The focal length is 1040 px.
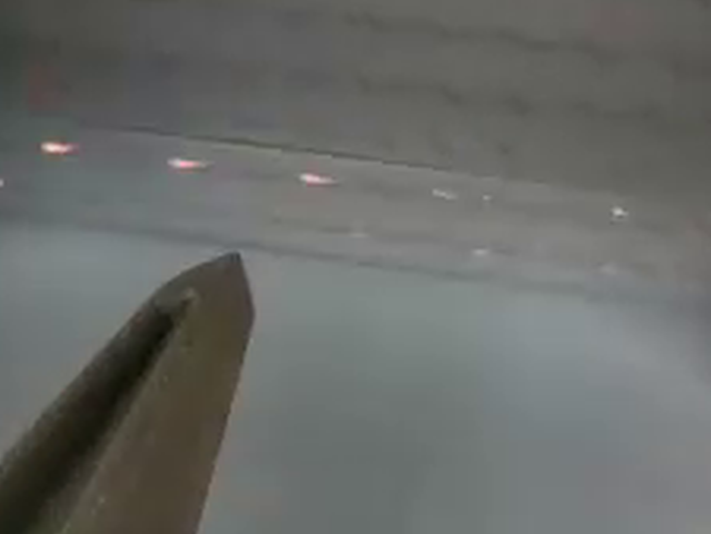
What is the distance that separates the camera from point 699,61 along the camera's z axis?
34.9 cm

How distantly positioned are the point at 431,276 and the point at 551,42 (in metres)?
0.13

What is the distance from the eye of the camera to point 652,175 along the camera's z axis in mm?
392

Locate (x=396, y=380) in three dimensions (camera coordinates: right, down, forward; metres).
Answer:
(0.017, 0.047, 0.426)

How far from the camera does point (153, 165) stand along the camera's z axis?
0.47 metres

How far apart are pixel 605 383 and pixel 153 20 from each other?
0.729ft

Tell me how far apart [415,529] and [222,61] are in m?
0.19

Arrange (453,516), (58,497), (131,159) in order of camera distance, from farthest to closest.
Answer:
(131,159) > (453,516) > (58,497)

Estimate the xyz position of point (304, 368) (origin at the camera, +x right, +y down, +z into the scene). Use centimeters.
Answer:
(-1.9, 4.2, 43.5)

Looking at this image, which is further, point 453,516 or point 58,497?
point 453,516

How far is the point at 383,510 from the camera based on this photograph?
386 mm

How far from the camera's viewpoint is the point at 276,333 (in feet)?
1.47

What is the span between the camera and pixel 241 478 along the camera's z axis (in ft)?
1.33

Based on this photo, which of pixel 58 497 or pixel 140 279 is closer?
pixel 58 497

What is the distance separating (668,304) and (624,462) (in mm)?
79

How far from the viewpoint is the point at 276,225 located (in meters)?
0.47

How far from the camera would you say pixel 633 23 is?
347 mm

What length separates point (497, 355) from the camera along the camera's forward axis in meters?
0.43

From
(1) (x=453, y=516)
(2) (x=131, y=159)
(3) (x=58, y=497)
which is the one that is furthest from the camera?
(2) (x=131, y=159)

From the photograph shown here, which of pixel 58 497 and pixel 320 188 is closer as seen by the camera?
pixel 58 497

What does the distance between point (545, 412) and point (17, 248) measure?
245 mm

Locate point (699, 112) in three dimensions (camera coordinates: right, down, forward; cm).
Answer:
(12.5, -5.7, 36.4)
